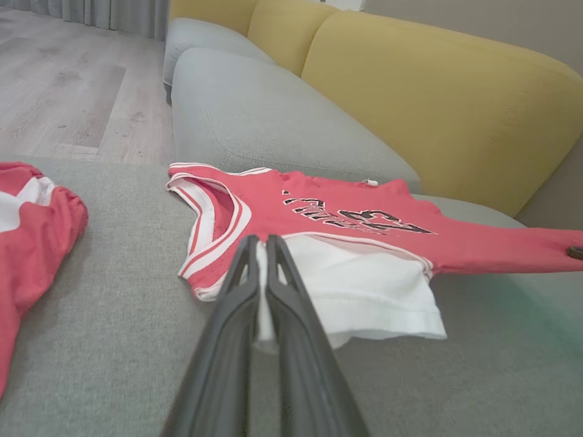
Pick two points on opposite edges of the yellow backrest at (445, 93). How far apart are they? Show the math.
Real size ≈ 43.3 cm
Edges: (422, 186), (460, 33)
Apparent size = √((460 - 422)² + (186 - 33)²) = 158 px
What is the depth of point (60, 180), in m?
0.33
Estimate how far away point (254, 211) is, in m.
0.32
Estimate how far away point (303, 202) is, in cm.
38.4
